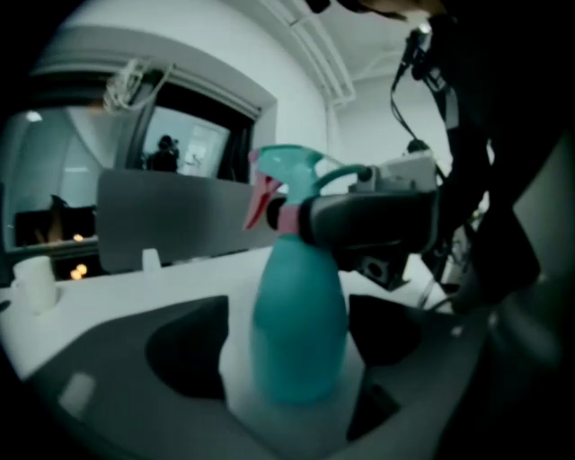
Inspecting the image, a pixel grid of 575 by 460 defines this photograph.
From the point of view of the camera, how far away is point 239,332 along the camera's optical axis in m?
0.138

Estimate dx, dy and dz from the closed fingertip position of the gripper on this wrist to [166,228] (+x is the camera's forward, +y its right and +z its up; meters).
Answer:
(0.163, -0.316, 0.059)

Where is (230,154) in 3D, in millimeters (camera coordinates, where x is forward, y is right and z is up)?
(961, -473, 625)

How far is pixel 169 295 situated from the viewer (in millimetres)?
180

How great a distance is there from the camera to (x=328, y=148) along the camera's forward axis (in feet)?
5.361

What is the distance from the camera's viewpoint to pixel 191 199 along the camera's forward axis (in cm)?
31.7

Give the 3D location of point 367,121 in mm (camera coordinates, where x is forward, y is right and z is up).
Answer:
(1478, 1135, 1586)

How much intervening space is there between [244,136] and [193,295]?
1.100 metres

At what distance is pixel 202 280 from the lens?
251mm

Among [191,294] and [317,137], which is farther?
[317,137]

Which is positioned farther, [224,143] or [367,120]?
[367,120]

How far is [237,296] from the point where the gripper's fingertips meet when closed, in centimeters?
15.5

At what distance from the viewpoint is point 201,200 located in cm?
33.9

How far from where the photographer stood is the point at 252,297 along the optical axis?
8.55 inches

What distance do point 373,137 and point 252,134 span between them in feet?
5.455

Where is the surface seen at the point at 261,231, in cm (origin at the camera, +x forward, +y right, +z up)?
(53.0, -10.7, -0.2)

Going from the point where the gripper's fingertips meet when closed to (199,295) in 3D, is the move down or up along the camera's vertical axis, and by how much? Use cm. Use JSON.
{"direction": "down", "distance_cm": 6.1}

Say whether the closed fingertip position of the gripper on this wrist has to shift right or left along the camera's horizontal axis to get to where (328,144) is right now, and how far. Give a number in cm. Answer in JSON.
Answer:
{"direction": "right", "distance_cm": 52.8}

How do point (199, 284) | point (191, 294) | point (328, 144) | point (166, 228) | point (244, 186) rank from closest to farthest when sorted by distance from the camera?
point (191, 294) < point (199, 284) < point (166, 228) < point (244, 186) < point (328, 144)

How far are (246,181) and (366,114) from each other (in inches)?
80.97

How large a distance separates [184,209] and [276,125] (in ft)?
2.707

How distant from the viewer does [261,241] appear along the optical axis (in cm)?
53.7

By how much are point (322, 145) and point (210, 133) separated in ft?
12.690

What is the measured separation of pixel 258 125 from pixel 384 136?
66.50 inches

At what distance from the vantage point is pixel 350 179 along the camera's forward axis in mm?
1735

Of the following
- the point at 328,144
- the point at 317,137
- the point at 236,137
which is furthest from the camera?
the point at 328,144
